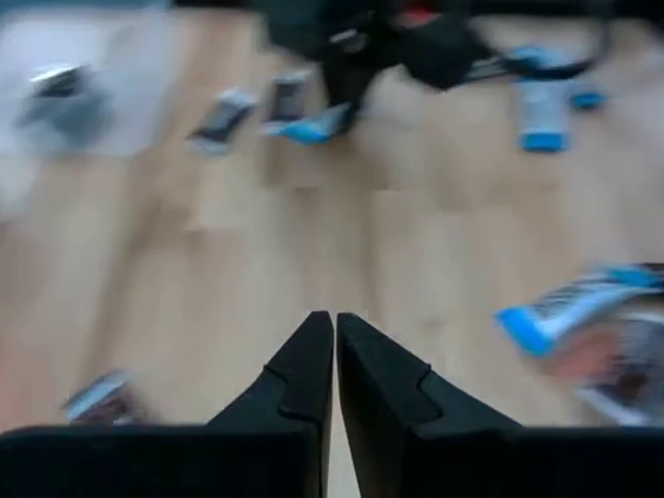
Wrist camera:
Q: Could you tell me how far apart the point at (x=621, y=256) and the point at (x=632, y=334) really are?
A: 0.078 meters
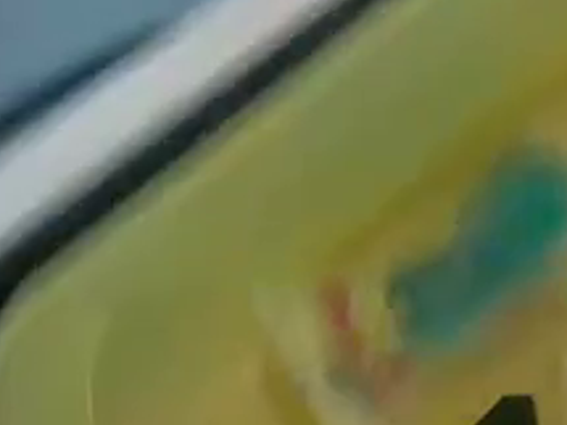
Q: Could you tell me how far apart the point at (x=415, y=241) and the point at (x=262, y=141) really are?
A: 0.055 meters
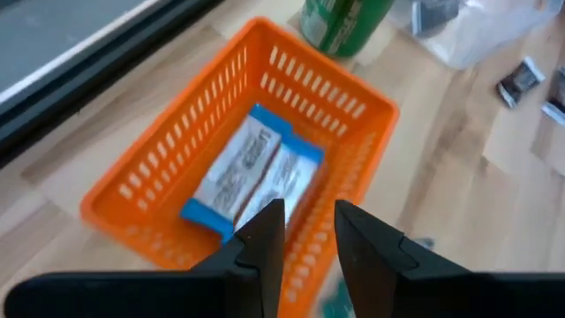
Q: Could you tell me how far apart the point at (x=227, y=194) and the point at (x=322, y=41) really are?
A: 0.151 meters
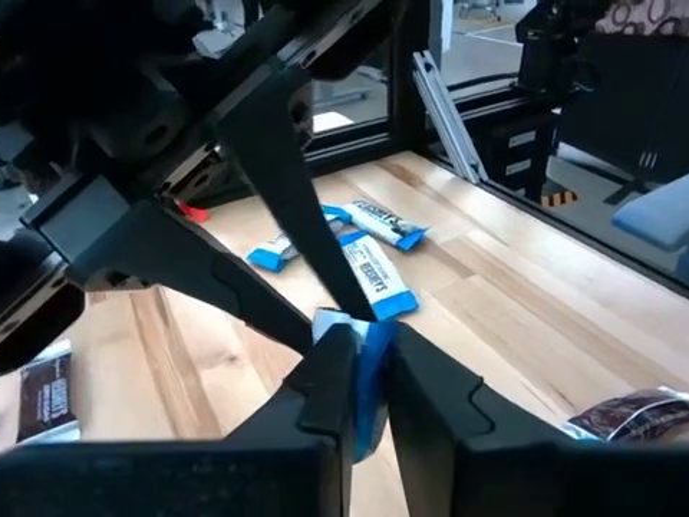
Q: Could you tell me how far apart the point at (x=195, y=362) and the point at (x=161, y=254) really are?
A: 0.190 meters
